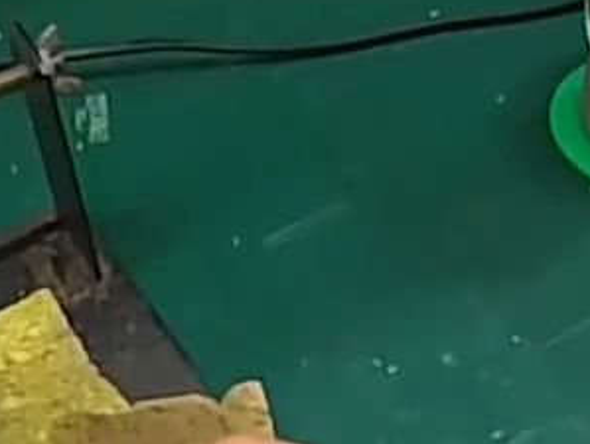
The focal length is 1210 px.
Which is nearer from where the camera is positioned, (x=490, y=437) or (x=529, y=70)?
(x=490, y=437)

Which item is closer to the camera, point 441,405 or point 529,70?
point 441,405

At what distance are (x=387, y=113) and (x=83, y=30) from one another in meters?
0.118

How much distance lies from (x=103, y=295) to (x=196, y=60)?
0.114m

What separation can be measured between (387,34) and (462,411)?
0.156 m

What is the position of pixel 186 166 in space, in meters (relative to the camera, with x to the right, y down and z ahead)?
(-0.036, -0.018, 0.401)

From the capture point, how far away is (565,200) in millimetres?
384

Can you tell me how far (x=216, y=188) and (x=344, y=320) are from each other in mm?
66

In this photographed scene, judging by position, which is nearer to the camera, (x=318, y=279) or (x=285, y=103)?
(x=318, y=279)

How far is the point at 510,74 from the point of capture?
1.383ft

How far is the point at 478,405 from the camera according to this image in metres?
0.339

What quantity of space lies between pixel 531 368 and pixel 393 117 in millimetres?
102

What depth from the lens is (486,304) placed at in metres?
0.360

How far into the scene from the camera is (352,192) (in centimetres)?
39.0

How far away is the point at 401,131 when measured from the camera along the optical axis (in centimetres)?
40.2

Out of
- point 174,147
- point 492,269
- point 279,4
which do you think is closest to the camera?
point 492,269

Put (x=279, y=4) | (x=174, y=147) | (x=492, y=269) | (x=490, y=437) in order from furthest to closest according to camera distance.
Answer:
(x=279, y=4) → (x=174, y=147) → (x=492, y=269) → (x=490, y=437)

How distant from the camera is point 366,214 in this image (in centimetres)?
38.5

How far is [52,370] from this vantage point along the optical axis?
0.329 m

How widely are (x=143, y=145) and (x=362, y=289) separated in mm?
93

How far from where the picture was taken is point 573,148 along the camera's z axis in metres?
0.398

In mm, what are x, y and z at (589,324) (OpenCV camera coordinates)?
(84, 29, 354)

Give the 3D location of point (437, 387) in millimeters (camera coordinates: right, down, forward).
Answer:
(40, 46, 343)
